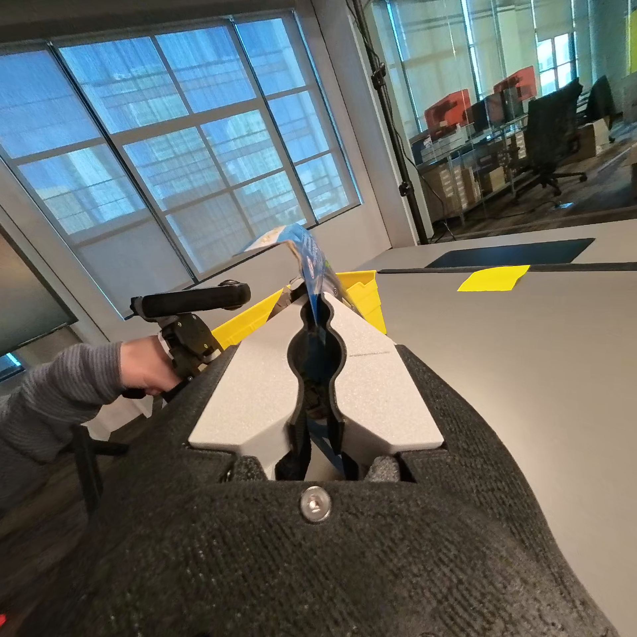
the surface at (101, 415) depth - 86.6 inches.
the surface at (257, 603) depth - 1.5 inches.
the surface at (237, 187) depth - 110.3 inches.
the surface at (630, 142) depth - 142.9 inches.
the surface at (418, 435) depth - 2.6 inches.
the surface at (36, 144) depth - 81.6 inches.
